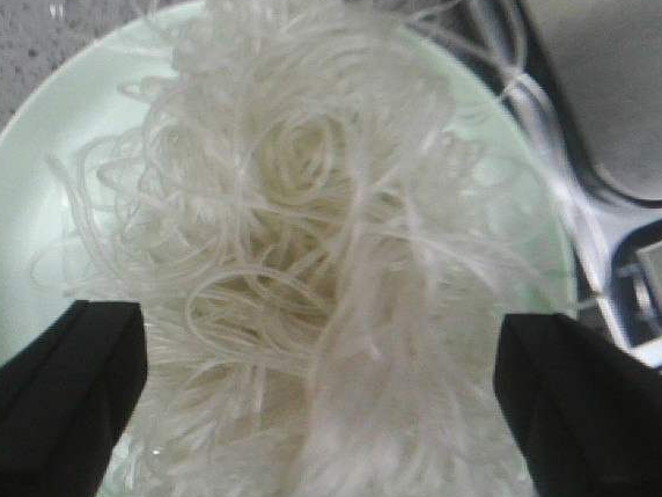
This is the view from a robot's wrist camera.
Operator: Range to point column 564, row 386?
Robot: 8.6 cm
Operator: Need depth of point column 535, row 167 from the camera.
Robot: 17.6 cm
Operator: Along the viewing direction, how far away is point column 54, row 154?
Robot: 17.9 cm
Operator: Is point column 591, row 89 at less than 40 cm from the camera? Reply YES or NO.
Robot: YES
